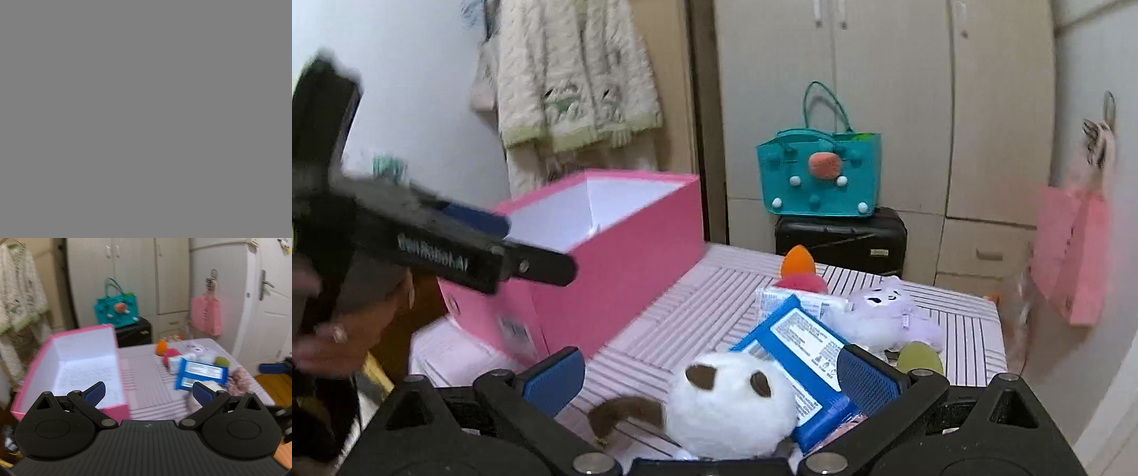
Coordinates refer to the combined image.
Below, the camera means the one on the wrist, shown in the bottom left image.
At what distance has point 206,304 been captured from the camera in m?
0.952

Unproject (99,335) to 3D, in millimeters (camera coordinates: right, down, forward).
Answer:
(-144, -47, 398)

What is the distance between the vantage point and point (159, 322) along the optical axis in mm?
1284

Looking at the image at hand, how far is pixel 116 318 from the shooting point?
0.920m

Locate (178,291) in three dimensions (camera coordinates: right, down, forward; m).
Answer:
(0.293, -0.561, 1.173)

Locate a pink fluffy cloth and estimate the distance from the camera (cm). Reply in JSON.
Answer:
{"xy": [239, 382], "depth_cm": 26.1}

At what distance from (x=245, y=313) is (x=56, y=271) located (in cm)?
150.4

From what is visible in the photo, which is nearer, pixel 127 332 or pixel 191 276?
pixel 127 332

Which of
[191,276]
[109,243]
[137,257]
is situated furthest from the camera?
[191,276]

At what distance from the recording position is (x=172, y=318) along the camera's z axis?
1.308 meters

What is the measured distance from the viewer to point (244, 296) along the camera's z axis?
632mm

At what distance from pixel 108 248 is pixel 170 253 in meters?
0.530

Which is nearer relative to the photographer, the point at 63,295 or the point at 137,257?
the point at 137,257

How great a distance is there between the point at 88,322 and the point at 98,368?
780 millimetres

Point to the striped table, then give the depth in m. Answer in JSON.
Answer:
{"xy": [146, 377], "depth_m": 0.360}

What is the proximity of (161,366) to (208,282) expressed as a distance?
0.857 metres

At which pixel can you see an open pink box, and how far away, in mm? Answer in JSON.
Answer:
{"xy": [77, 364], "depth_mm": 401}

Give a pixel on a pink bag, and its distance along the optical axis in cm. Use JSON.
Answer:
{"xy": [206, 318], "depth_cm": 97.3}

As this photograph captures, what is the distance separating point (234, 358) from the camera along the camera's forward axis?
881mm

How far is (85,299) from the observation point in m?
0.930

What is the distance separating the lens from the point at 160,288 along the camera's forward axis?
110.4 cm
